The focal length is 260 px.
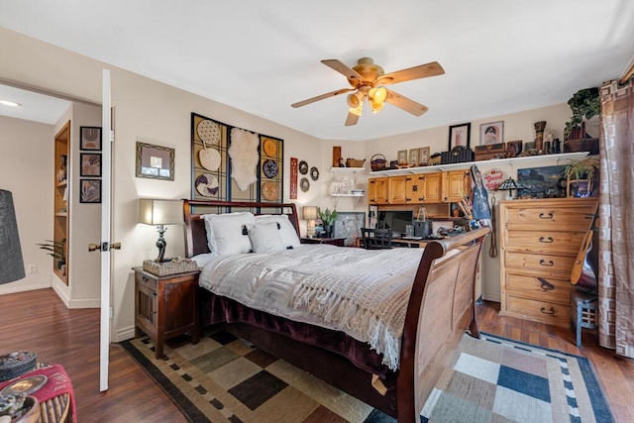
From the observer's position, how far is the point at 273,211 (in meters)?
4.09

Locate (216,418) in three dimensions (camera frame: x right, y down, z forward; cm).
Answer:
(-61, 125, 159)

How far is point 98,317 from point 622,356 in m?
5.28

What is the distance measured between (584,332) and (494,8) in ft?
10.7

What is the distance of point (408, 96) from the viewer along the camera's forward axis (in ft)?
10.7

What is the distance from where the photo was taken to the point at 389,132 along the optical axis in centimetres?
473

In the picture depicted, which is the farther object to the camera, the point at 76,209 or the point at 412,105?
the point at 76,209

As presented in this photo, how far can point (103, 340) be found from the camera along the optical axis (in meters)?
1.75

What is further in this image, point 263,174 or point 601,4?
point 263,174

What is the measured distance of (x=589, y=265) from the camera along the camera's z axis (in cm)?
256

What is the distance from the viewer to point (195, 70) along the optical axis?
2.72 metres

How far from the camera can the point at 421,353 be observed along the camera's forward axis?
4.48 ft

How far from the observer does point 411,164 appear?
14.7 feet

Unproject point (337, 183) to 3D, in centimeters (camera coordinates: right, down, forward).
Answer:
(39, -53, 502)

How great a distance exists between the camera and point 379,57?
246 cm

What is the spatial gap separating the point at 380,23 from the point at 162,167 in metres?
2.51

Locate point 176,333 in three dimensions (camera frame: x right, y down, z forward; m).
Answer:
(-1.24, 1.08, 2.32)

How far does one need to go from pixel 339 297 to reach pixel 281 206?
2.72 meters

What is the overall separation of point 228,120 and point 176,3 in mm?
1694

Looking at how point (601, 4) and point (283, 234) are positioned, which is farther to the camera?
point (283, 234)

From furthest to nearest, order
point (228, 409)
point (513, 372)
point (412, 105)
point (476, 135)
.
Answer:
1. point (476, 135)
2. point (412, 105)
3. point (513, 372)
4. point (228, 409)

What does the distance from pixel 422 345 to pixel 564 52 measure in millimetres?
2907

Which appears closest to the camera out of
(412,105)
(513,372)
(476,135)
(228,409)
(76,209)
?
(228,409)
